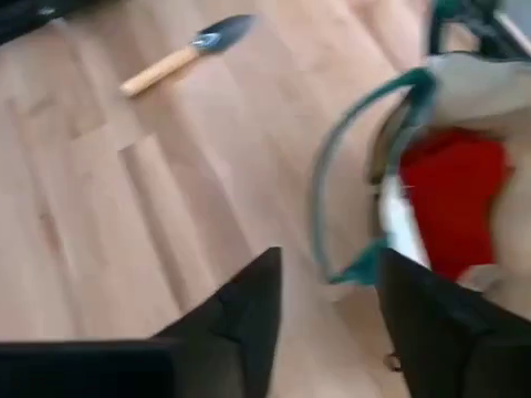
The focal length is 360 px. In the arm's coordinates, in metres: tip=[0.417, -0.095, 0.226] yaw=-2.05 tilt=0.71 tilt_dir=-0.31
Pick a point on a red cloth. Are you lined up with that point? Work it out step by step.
Red cloth: at (451, 199)
Spot straight below the gripper: (350, 304)
Offset right in the picture ≈ 0.083 m
Offset up in the picture ≈ 0.075 m
Picture right, in the arm's axes = (cos(yaw), sin(yaw)) = (cos(-2.05), sin(-2.05)) = (-0.461, -0.887)
Picture up, in the arm's axes = (-sin(yaw), cos(yaw)) = (0.887, -0.461)
Move = offset right · picture right + offset up · picture up = 0.083 · (-0.461, -0.887) + 0.075 · (0.887, -0.461) = (0.028, -0.108) m
Target = tip + move = (0.417, -0.095) + (0.028, -0.108) = (0.445, -0.203) m
Length of the move = √(0.028² + (-0.108)²) = 0.112 m
Lined up (within 0.02 m)? 0.112 ≥ 0.02, so no
